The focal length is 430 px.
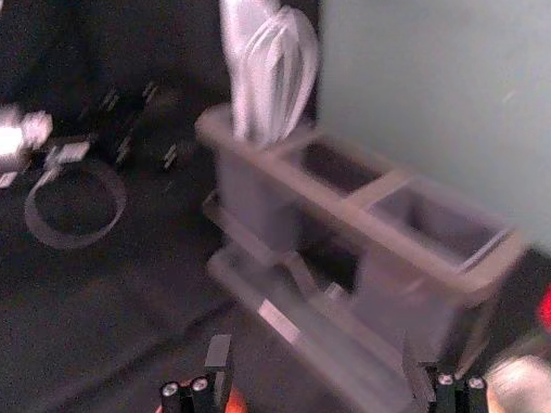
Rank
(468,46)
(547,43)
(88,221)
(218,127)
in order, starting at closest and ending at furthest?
(218,127), (88,221), (547,43), (468,46)

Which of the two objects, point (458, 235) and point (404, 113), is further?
point (404, 113)

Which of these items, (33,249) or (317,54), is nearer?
(33,249)

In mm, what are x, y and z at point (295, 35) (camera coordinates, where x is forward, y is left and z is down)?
(269, -13, -110)

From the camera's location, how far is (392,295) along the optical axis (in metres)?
0.25

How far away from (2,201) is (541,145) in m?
0.79

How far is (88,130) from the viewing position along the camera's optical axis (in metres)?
0.41

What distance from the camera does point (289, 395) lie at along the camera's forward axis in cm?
32.4

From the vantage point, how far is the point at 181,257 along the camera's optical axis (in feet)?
1.44

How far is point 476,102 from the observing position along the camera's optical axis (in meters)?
0.73

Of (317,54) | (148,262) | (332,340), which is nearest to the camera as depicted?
(332,340)

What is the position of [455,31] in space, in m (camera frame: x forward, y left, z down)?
(0.709, -0.308, -0.300)

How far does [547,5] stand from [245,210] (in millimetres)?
572

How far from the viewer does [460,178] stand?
82.1 centimetres

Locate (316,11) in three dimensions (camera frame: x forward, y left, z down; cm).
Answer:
(88.1, -8.6, -41.3)

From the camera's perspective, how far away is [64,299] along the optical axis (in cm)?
39.8

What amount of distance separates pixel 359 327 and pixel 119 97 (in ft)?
1.08

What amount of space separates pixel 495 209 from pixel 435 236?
2.052 ft

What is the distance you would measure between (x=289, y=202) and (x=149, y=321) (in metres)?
0.16

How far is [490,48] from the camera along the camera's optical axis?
67.7 cm

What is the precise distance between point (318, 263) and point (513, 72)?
49.8 cm

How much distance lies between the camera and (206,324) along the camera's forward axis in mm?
376
